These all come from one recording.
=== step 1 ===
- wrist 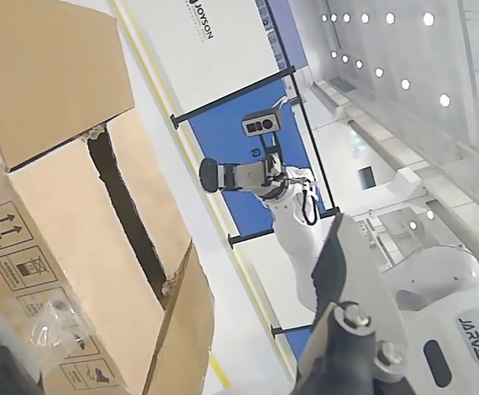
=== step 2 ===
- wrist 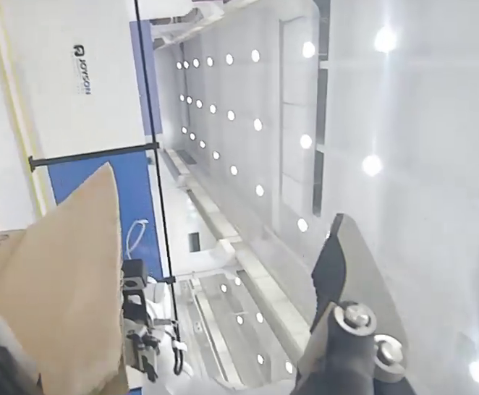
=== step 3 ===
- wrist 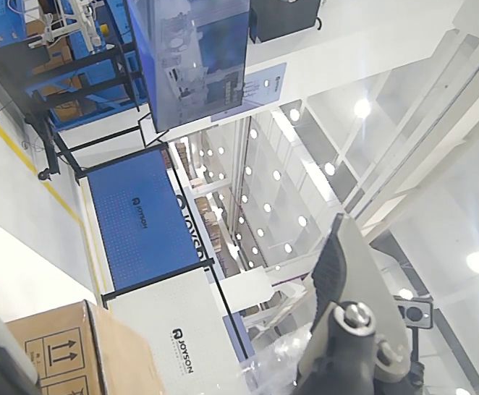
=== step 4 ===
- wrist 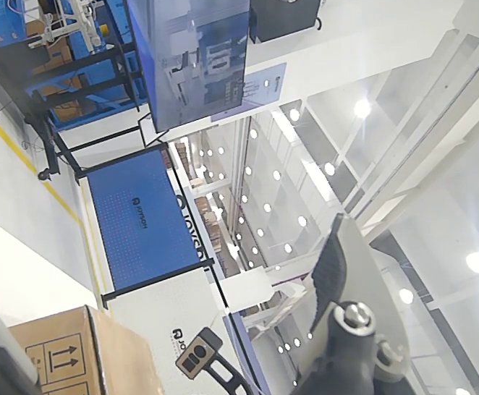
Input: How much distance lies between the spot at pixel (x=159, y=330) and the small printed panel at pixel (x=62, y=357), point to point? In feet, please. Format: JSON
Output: {"estimate_ft": 10.0}
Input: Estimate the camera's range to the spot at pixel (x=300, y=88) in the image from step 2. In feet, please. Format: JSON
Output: {"estimate_ft": 20.9}
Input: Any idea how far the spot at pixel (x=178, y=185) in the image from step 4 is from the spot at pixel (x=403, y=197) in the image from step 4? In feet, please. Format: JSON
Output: {"estimate_ft": 12.6}
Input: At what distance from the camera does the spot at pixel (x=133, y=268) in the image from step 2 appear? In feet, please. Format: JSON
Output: {"estimate_ft": 1.5}
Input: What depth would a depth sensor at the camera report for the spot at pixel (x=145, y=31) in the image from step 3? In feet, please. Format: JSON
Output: {"estimate_ft": 6.9}
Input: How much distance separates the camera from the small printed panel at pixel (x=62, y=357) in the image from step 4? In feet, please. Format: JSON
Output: {"estimate_ft": 0.8}
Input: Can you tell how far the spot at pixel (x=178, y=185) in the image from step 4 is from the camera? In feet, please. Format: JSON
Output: {"estimate_ft": 12.5}
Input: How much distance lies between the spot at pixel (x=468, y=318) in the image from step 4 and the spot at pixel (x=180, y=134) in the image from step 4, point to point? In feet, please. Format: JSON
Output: {"estimate_ft": 15.6}
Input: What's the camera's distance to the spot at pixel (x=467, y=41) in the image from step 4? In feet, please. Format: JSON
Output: {"estimate_ft": 14.8}
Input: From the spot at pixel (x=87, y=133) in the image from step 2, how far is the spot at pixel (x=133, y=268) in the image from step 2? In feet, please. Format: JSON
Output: {"estimate_ft": 8.7}
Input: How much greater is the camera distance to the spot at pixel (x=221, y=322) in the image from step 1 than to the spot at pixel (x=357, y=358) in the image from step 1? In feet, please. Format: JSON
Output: {"estimate_ft": 9.3}
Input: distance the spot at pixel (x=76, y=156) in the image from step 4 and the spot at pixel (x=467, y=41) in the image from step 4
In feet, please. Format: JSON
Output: {"estimate_ft": 15.5}
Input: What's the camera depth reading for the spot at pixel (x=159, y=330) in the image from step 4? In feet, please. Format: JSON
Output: {"estimate_ft": 10.0}
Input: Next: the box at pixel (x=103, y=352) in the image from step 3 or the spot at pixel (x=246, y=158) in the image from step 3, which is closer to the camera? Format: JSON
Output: {"estimate": "box at pixel (x=103, y=352) in the image from step 3"}
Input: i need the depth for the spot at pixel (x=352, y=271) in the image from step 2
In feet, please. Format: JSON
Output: {"estimate_ft": 0.3}
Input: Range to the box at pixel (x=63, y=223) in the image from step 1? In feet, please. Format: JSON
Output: {"estimate_ft": 0.8}
